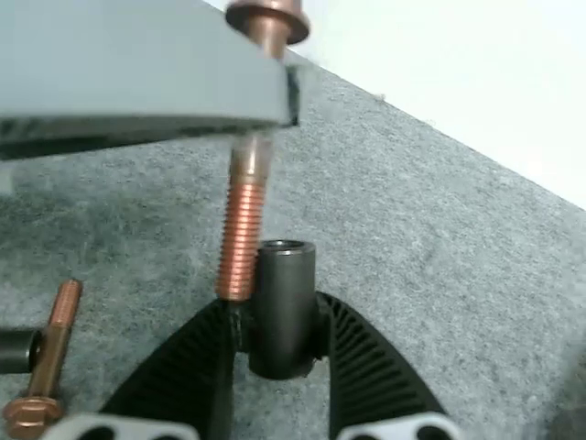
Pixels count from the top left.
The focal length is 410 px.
Input: distance the black sleeve at pixel (282, 303) and the point at (401, 83)
Report lengths in cm. No need to be exact.
Output: Approximately 39 cm.
Input: What's the depth to the black sleeve at pixel (282, 303) (cm)? No need to be exact.
Output: Approximately 11 cm.
Input: I want to know how far the point at (23, 345) is from the camera. Report lengths in cm. No need to be exact.
Output: Approximately 17 cm.
